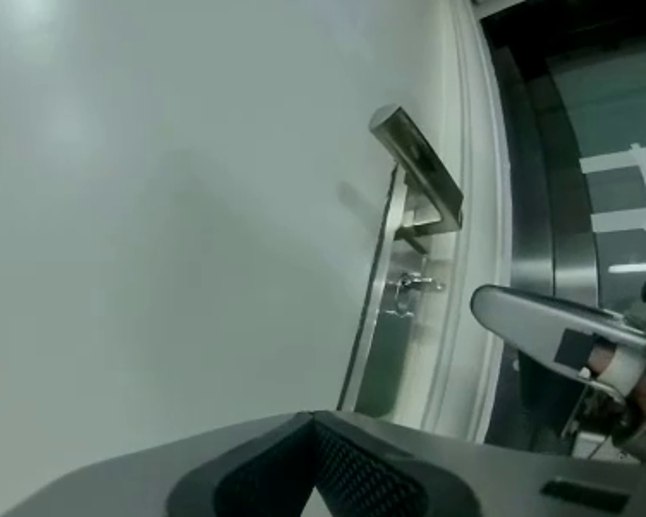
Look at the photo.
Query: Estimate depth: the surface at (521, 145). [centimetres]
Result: about 56.4 cm
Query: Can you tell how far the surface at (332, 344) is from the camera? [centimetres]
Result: about 19.3 cm
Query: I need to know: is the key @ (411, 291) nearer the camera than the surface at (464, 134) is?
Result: yes
